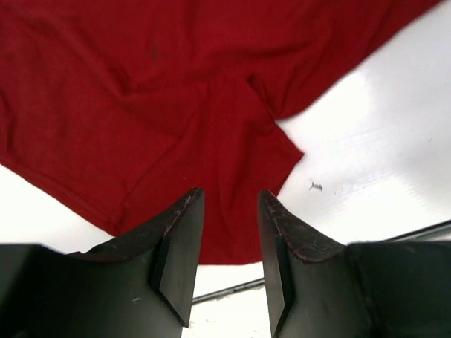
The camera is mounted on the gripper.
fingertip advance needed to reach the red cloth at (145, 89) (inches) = 6.7
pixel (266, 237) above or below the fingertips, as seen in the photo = below
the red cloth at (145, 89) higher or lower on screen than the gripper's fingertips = higher
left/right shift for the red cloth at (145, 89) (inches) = left by 3.6
